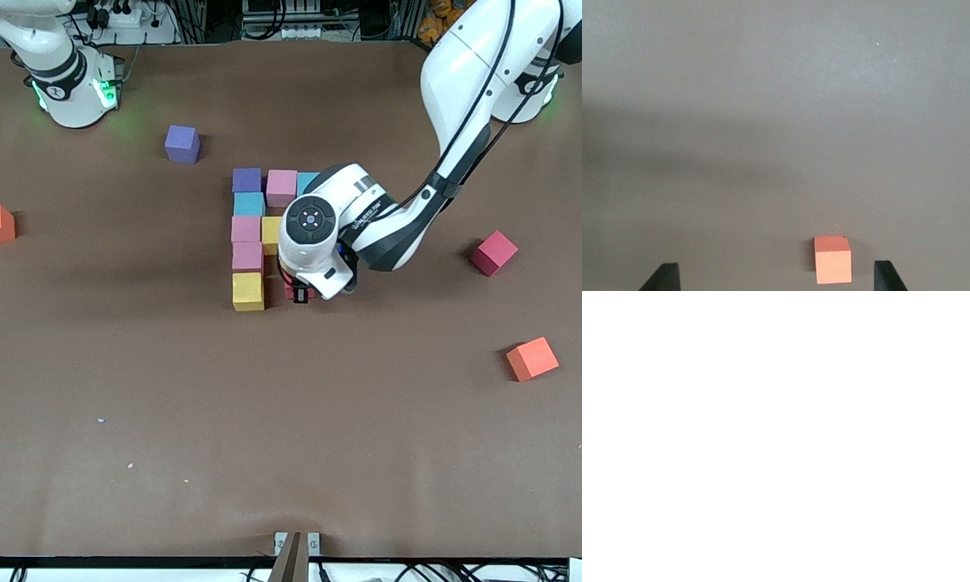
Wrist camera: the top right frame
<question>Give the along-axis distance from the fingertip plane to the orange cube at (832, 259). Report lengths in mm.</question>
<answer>377 millimeters.</answer>
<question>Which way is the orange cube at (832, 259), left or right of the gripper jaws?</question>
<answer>Right.</answer>
